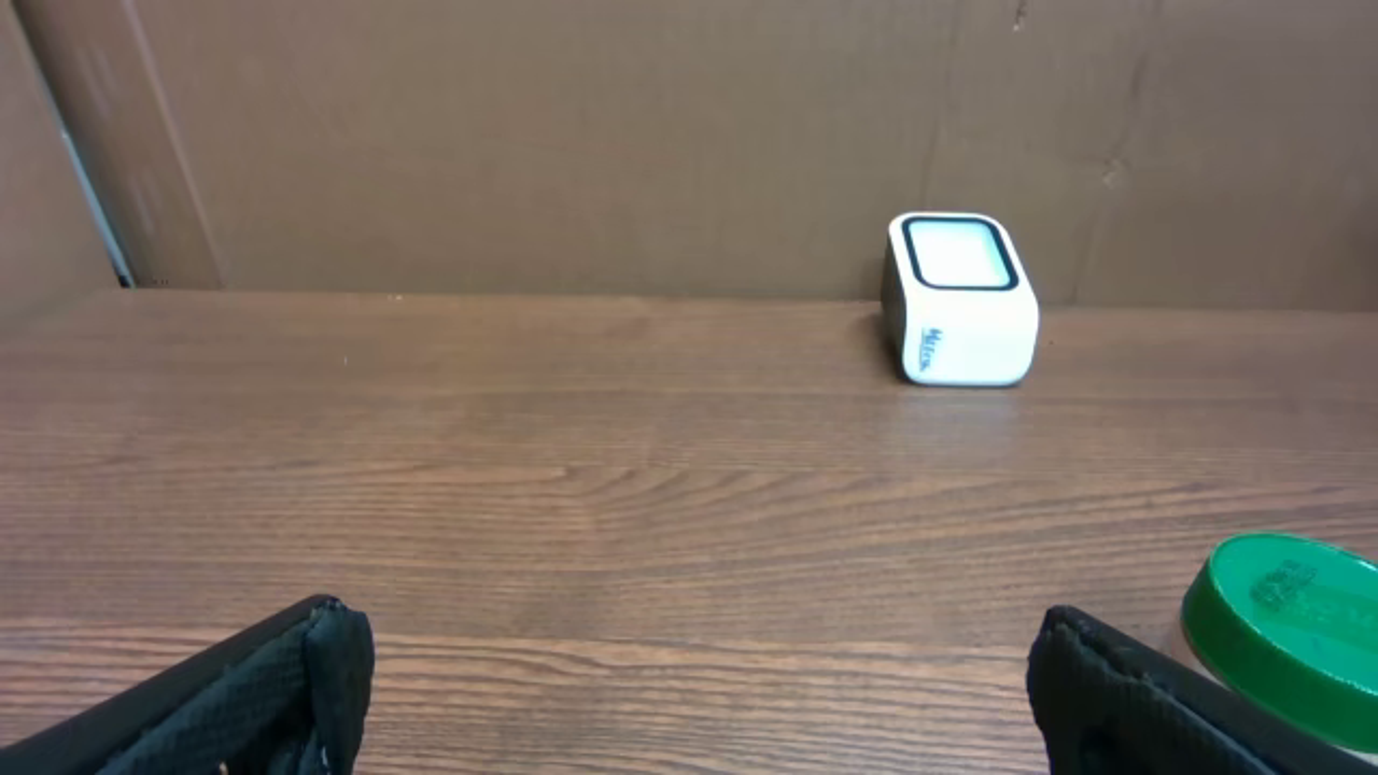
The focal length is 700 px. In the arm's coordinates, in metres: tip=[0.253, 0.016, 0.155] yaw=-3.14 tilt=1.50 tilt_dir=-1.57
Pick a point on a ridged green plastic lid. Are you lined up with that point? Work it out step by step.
Ridged green plastic lid: pixel (1280, 606)
Spot straight below the gripper: below the image
Error right in the image ≈ 0.183 m
Error up in the image ≈ 0.087 m
Image right, in the arm's axes = (cos(yaw), sin(yaw)) = (cos(-3.14), sin(-3.14)) = (-1.000, -0.002)
Image up, in the arm's axes = (-sin(yaw), cos(yaw)) = (0.002, -1.000)
Move = error right * image right + error up * image up = 0.183 * (-1.000, -0.002) + 0.087 * (0.002, -1.000) = (-0.183, -0.087) m
Goal = tip + move = (0.253, 0.016) + (-0.183, -0.087) = (0.070, -0.071) m
Length of the move = sqrt((-0.183)^2 + (-0.087)^2) = 0.203 m
Lined up (within 0.02 m)? 0.203 >= 0.02, so no
